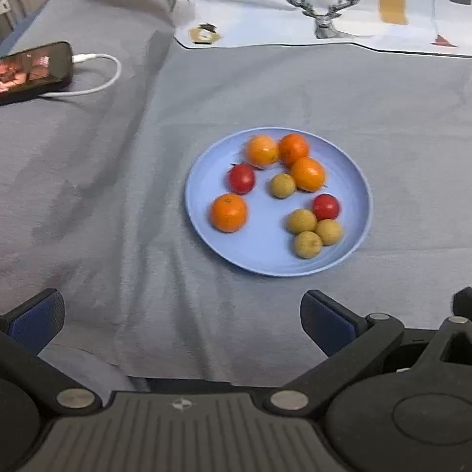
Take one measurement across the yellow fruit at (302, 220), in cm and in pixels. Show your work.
Physical size: about 3.0 cm
Opposite edges: (286, 224), (316, 218)
Size in pixels = sqrt((316 - 286)^2 + (224 - 218)^2) = 31 px
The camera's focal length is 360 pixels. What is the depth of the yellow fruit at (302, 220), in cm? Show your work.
Distance = focal length * physical size / size in pixels = 360 * 3.0 / 31 = 34.8 cm
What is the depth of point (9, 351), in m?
0.073
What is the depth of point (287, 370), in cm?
28.7
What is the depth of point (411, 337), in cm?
8.1
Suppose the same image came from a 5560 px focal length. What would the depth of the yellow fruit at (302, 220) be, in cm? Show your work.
Distance = focal length * physical size / size in pixels = 5560 * 3.0 / 31 = 538.1 cm
